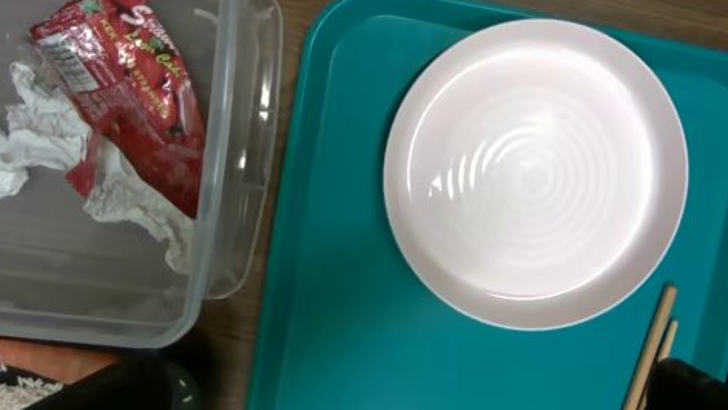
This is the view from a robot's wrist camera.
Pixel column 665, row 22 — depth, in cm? 30.3 centimetres
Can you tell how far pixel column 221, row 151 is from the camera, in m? 0.213 metres
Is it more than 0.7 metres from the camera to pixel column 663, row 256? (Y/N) N
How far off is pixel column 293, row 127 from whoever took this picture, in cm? 30.0 centimetres
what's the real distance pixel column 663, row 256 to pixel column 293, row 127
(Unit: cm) 25.4 centimetres
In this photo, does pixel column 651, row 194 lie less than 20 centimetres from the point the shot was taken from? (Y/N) N
